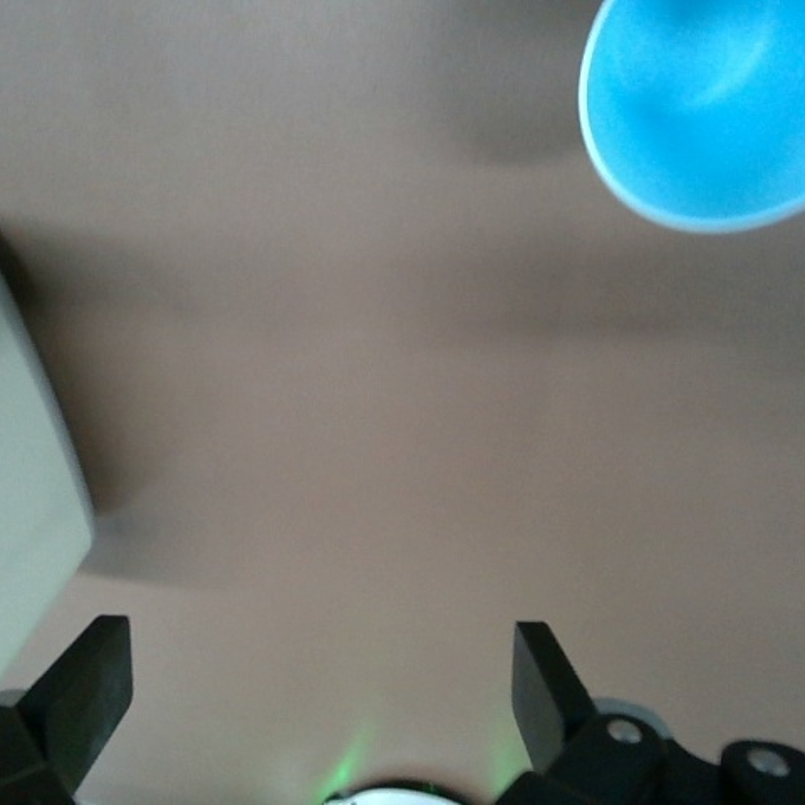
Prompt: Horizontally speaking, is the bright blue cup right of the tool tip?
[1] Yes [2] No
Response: 1

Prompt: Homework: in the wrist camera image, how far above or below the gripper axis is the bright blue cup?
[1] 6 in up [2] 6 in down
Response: 1

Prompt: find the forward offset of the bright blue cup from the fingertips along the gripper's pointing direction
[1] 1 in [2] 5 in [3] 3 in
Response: 3

